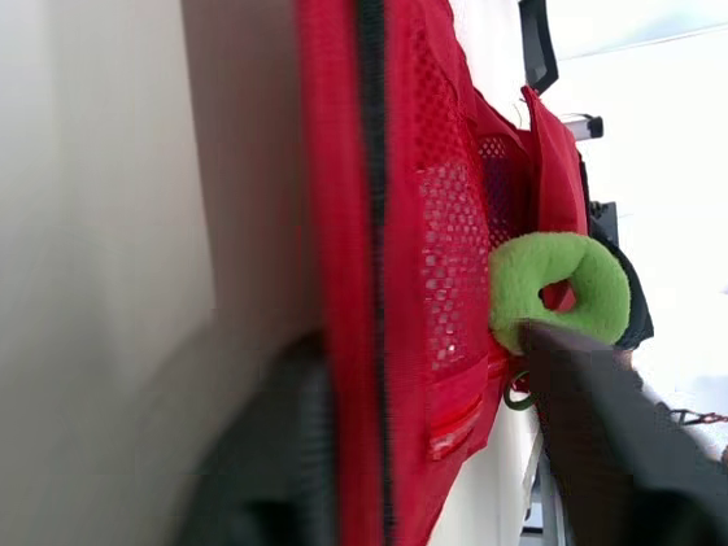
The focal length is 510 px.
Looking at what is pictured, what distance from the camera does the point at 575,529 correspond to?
0.07 metres

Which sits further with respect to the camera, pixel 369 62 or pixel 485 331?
pixel 485 331

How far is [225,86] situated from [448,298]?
0.232 ft

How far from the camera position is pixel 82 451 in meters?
0.06

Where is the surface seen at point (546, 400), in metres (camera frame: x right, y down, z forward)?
(0.029, 0.020, 0.079)

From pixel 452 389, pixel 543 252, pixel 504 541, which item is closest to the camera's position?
pixel 452 389

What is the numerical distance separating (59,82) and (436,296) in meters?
0.08

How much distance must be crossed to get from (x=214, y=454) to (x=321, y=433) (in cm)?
1.4

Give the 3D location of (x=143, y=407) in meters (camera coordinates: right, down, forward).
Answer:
(-0.030, 0.018, 0.069)

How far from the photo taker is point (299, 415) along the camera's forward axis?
0.07m

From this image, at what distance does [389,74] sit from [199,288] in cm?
4.3

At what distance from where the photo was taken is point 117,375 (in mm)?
66

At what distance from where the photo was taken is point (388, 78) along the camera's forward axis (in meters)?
0.08

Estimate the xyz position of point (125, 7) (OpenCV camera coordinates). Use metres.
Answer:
(-0.033, -0.037, 0.073)

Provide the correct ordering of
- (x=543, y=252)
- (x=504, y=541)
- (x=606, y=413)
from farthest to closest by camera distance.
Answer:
1. (x=504, y=541)
2. (x=543, y=252)
3. (x=606, y=413)

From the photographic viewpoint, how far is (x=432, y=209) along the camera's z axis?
120mm

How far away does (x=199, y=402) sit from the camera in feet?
0.25

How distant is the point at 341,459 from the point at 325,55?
0.195ft

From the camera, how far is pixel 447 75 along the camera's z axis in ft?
0.45

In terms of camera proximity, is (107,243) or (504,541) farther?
(504,541)

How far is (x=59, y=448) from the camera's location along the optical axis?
5.9cm

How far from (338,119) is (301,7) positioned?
0.02 m
